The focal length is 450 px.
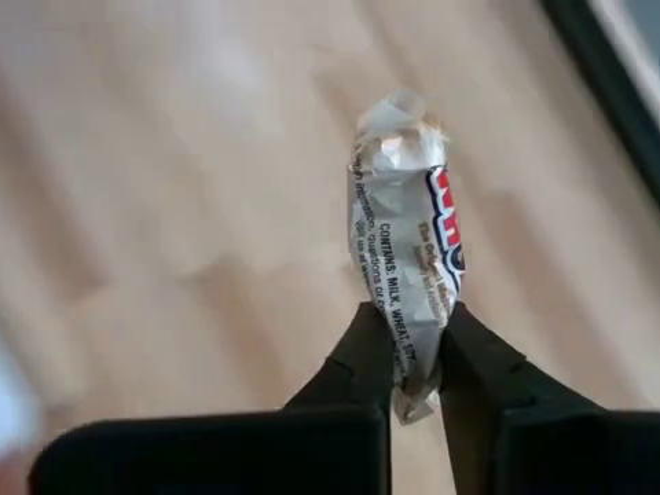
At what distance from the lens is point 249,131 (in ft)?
0.946

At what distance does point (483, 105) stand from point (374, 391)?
244 mm

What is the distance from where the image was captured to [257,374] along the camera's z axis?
286 mm

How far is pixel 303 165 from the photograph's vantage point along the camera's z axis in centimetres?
28.3

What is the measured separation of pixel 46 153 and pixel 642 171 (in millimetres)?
376

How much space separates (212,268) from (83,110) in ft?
0.438

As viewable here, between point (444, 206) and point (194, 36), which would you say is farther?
point (194, 36)

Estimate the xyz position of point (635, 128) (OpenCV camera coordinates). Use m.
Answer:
(0.181, -0.071, 0.243)

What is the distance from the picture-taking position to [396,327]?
87 millimetres

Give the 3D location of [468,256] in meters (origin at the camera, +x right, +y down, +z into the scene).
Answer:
(0.085, 0.005, 0.265)

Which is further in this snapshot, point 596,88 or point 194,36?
point 194,36

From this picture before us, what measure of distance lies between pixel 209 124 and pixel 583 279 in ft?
0.827

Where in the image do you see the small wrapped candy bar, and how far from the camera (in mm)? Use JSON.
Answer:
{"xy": [404, 281], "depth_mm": 86}

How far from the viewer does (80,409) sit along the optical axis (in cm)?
30.4

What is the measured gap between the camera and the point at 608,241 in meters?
0.251

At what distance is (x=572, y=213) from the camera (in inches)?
10.04

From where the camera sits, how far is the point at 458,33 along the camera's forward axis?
0.878 ft

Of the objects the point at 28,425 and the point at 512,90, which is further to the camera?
the point at 28,425
